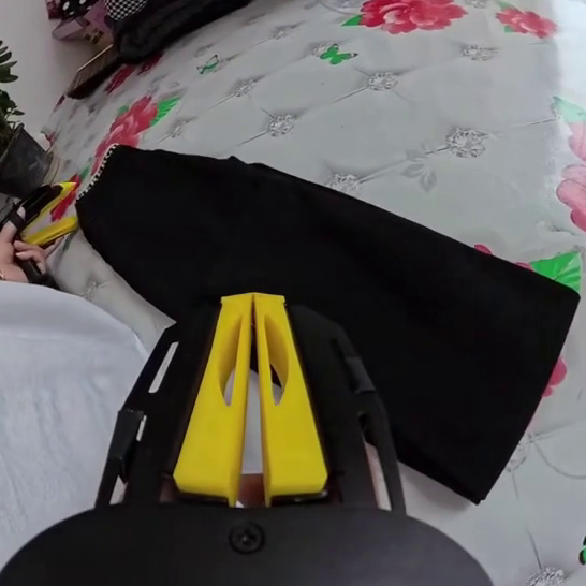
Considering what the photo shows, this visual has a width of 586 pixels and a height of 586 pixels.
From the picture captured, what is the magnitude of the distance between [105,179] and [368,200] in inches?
24.33

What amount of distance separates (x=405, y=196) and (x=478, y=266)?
0.393ft

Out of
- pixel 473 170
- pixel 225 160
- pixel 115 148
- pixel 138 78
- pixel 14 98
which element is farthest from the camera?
pixel 14 98

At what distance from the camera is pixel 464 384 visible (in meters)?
0.265

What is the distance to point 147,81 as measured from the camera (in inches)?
30.99

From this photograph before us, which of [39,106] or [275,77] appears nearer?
[275,77]

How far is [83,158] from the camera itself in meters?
0.830

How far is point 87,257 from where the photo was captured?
0.595 meters

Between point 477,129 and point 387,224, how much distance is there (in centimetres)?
19.1

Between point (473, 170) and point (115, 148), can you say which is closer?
point (473, 170)

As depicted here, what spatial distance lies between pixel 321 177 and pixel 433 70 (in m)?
0.265

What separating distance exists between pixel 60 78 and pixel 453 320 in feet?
7.384

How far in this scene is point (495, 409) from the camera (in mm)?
246

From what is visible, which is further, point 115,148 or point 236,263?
point 115,148

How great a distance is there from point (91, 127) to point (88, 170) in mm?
306

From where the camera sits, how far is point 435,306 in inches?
11.76

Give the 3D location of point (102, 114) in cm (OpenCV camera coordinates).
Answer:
(-69.2, -70.2, 88.4)

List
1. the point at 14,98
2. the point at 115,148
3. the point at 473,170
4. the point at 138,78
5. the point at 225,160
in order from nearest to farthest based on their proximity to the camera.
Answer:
the point at 473,170 → the point at 225,160 → the point at 115,148 → the point at 138,78 → the point at 14,98

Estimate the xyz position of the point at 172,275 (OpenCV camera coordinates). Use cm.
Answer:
(-18.5, -2.9, 44.0)

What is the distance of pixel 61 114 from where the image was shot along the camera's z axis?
119.9 cm

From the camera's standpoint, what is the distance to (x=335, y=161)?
404 mm

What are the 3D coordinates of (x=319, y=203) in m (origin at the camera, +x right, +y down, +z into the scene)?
(0.035, -0.113, 0.377)

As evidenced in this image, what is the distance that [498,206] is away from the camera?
0.300 metres
